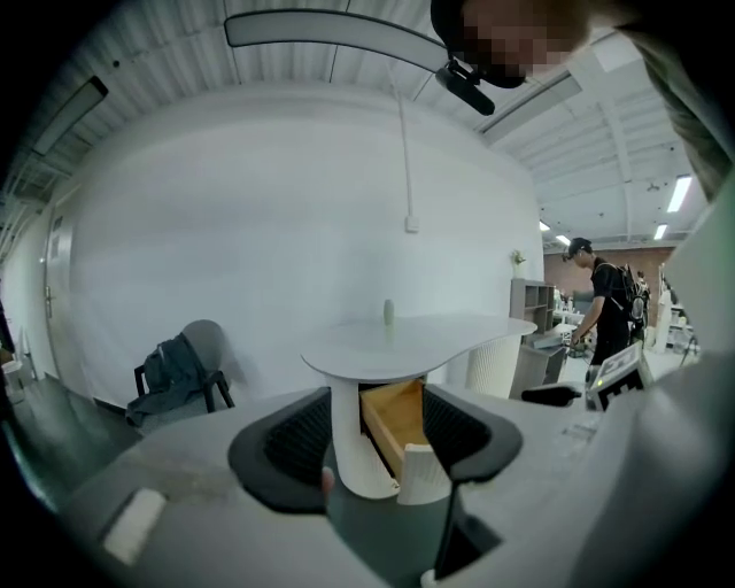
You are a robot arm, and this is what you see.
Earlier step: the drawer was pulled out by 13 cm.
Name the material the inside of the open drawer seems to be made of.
Light-coloured wood
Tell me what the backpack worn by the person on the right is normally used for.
It is used for carrying belongings on a person's back.
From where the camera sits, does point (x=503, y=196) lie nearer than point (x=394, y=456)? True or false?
false
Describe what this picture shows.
A wide-angle view past two black gripper jaws shows a white curvy-topped table with an open drawer against a white wall, with a chair on the left and a person wearing a backpack on the right.
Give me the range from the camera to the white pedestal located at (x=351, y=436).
0.47 m, roughly.
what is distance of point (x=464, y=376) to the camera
That's 1.24 m.
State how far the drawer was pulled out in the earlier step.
13 cm
